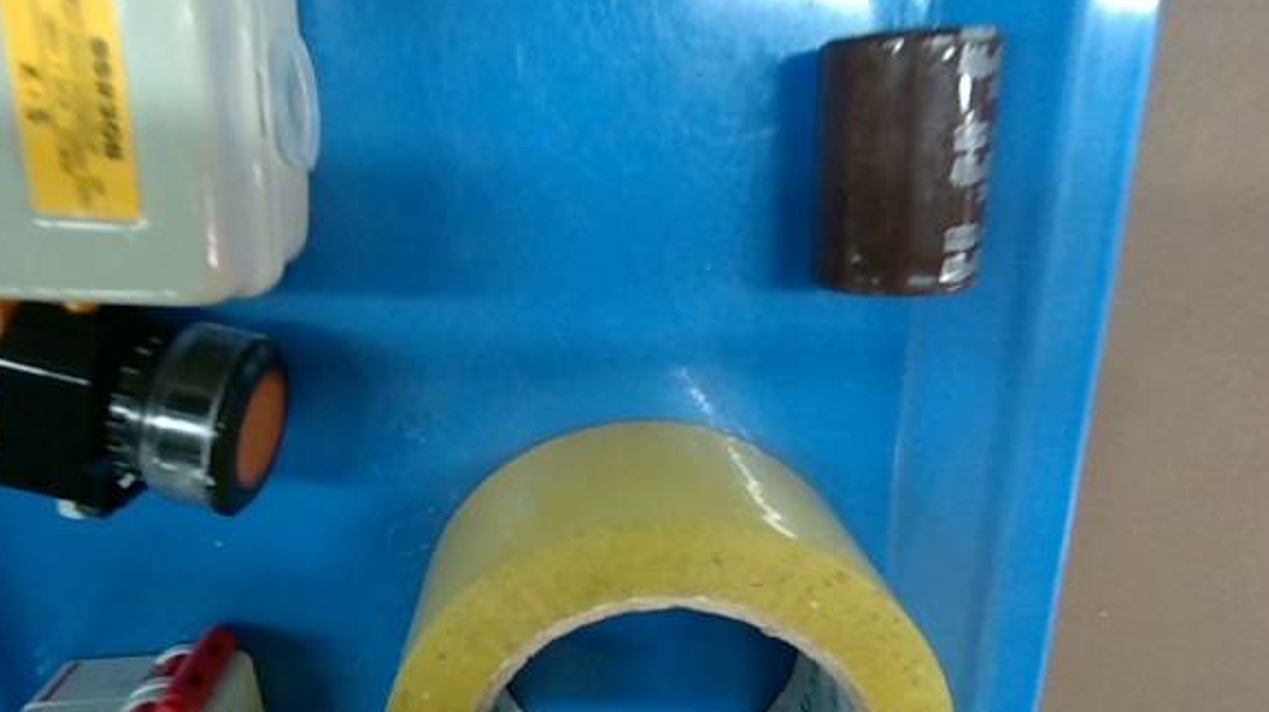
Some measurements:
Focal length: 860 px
**Question:** Is a right pan the correct fix for the white-grey switch box at (82, 113) being off-centre?
**Answer:** no

**Question:** Which direction, as seen by the camera, would carry the brown cylinder at (907, 159) toward the orange-capped push button at (181, 409) rather than away from it: right or left?
**Answer:** left

**Question:** To shift a zoomed-in viewing window from the orange-capped push button at (181, 409) over to the tape, would the window move left or right?
**Answer:** right

